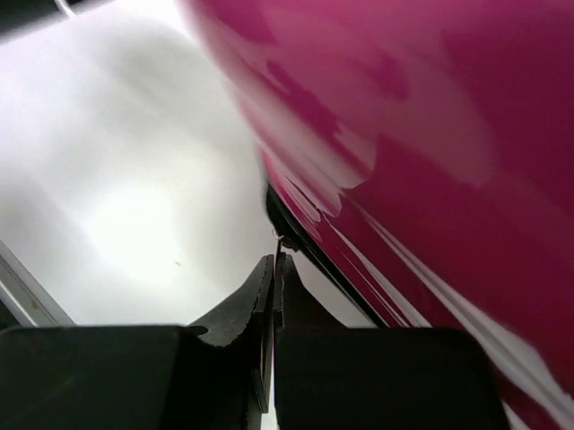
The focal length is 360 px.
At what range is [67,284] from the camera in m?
0.28

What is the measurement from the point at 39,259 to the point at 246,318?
281 millimetres

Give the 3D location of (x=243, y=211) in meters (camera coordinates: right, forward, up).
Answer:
(-0.030, 0.264, 0.003)

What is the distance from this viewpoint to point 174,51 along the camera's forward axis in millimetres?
317

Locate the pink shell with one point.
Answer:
(430, 116)

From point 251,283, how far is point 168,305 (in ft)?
0.56

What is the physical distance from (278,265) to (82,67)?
0.32 m

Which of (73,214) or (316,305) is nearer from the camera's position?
(316,305)

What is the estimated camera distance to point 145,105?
12.13 inches

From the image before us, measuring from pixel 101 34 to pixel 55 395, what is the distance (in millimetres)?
397

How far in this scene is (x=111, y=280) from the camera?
272mm

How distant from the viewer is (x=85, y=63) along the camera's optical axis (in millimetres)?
336

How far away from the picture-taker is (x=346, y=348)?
0.104 feet

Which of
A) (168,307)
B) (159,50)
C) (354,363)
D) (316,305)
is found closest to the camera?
(354,363)

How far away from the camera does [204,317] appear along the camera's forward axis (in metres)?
0.09

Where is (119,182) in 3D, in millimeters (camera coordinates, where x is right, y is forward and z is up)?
(-135, 293, 27)

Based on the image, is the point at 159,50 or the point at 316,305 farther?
the point at 159,50

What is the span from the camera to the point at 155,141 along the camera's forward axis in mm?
296
